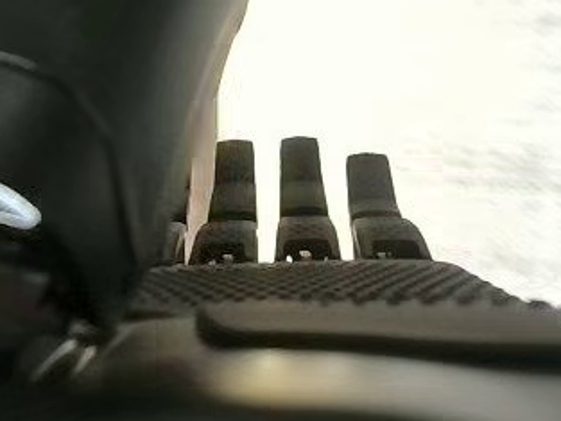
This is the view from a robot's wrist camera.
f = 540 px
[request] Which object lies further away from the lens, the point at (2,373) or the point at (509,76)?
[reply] The point at (509,76), it's more distant.
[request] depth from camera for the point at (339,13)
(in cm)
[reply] Estimated at 63.5 cm.
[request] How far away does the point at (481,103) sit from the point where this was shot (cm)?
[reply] It's roughly 64.8 cm from the lens.
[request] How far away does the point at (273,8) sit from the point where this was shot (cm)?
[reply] Estimated at 65.1 cm.
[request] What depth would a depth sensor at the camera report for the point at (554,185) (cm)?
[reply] 67.6 cm.
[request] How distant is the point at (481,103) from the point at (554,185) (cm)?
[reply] Around 13.0 cm, point to point.
